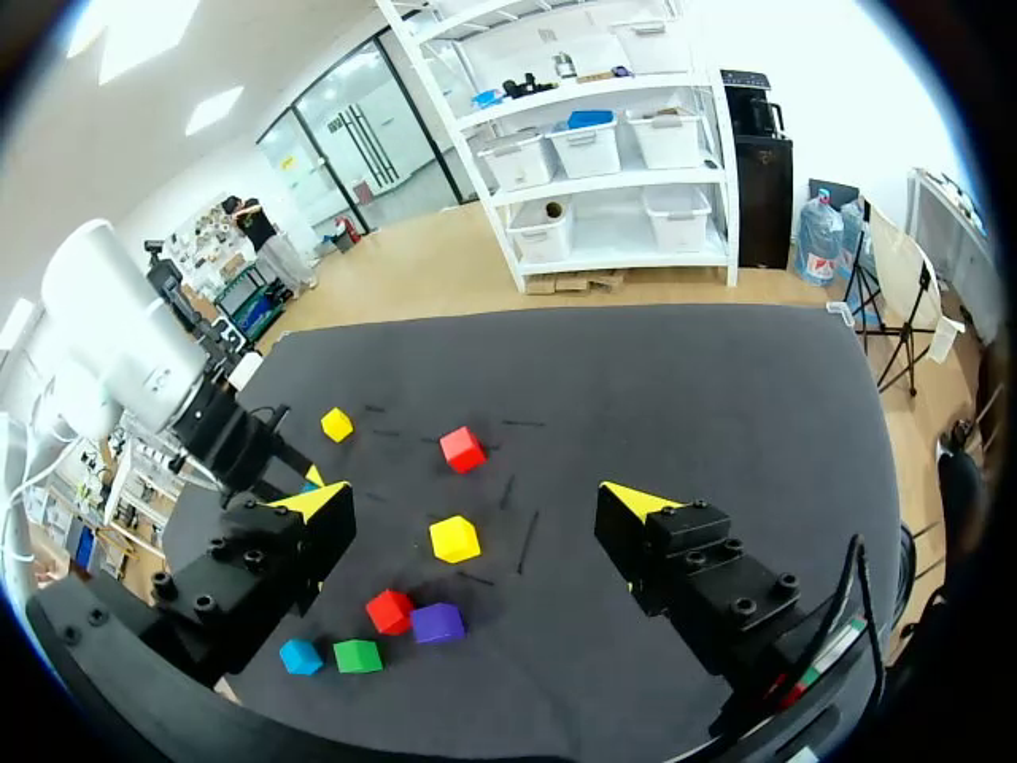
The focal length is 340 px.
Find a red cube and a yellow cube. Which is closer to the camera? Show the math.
Red cube: pixel (461, 445), depth ≈ 31.5 cm
Yellow cube: pixel (453, 536), depth ≈ 25.2 cm
Comparison: 25.2 < 31.5
Answer: yellow cube
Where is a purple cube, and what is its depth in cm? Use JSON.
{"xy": [439, 620], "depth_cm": 20.3}
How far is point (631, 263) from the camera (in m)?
1.409
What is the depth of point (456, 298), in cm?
208.1
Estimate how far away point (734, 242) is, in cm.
109.7
